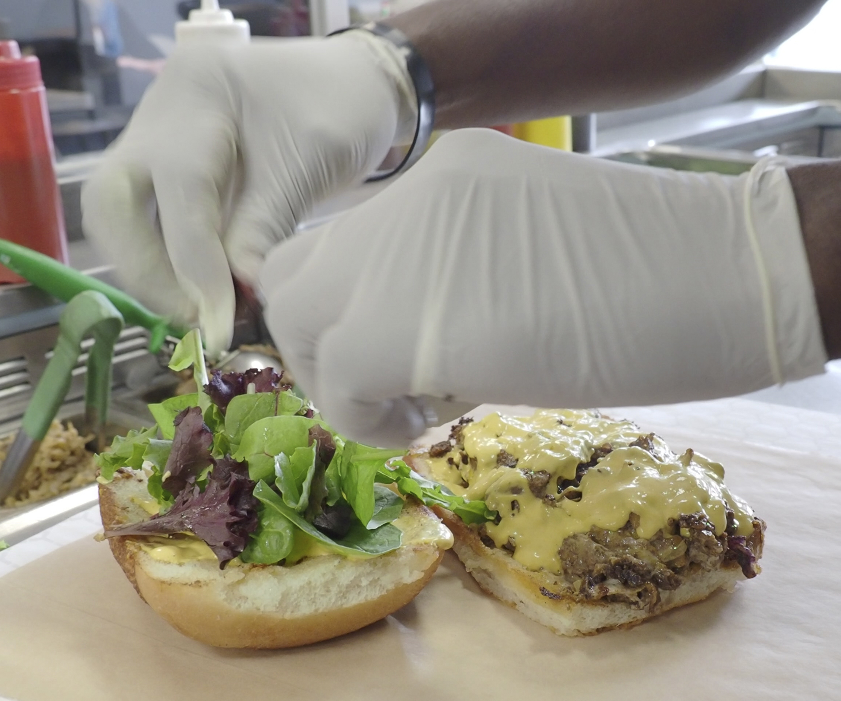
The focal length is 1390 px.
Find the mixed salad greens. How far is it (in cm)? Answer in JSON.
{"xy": [267, 471], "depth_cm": 50.3}
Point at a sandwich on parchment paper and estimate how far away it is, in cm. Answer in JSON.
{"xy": [266, 514], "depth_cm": 49.7}
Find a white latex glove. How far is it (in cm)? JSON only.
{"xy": [543, 289], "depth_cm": 38.5}
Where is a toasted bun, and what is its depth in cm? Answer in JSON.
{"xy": [561, 606], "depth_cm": 51.2}
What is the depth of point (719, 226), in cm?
38.6
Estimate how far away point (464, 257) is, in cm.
38.9
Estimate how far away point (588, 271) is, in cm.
38.6
